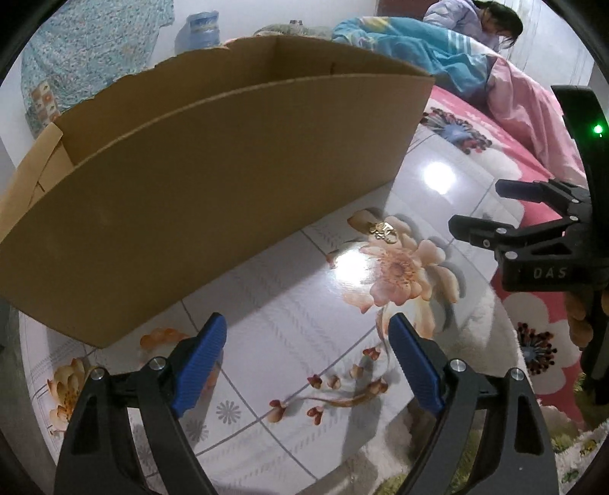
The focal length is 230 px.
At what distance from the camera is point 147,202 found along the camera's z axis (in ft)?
0.239

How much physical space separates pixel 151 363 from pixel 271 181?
9.8cm

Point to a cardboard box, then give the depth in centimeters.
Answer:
[212,182], 8.8 centimeters

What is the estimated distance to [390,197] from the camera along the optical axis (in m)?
0.200

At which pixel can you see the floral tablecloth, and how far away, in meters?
[296,320], 0.140 meters

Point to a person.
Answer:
(491, 19)

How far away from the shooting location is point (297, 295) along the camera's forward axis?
0.148m

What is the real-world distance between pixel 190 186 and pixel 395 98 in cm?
12.6

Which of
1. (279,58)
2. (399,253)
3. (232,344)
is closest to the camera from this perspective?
(232,344)

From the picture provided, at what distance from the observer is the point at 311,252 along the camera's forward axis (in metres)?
0.165

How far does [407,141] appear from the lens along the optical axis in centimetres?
16.7

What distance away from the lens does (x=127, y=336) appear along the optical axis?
12.1cm

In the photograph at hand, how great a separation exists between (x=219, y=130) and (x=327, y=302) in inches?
4.54

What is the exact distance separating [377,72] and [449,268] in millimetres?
181

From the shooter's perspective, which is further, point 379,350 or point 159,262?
point 379,350

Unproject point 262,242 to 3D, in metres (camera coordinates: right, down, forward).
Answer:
(-0.028, -0.010, 0.153)

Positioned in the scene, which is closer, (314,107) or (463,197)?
(314,107)

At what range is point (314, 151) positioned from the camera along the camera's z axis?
112mm

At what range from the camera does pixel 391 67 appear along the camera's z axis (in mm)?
138

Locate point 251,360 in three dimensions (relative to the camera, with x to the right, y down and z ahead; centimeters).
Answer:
(-3.1, 6.0, 12.5)
